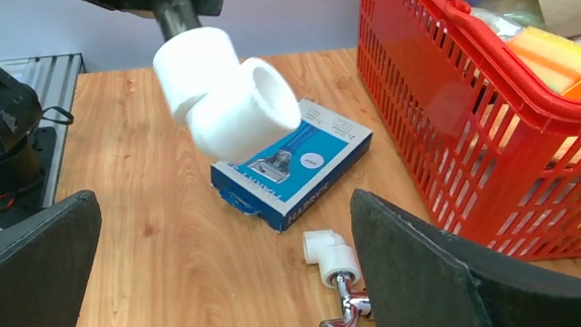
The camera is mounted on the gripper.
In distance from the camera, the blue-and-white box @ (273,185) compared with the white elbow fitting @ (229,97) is farther.
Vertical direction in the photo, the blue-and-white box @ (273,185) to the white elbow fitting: up.
